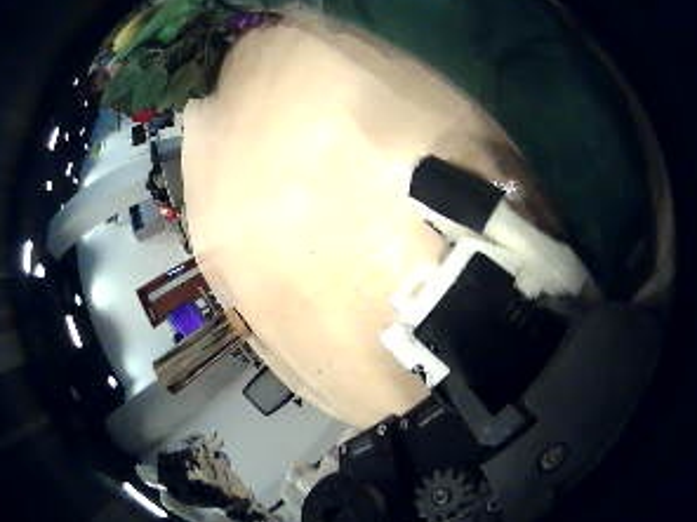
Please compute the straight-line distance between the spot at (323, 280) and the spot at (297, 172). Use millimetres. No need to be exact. Approximately 70 mm
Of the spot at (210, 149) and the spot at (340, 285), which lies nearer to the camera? The spot at (340, 285)
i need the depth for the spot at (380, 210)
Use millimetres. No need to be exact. Approximately 73 mm
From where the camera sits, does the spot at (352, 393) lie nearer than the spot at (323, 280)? No
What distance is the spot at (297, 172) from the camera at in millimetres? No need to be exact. Approximately 89 mm
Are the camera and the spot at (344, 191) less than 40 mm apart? No
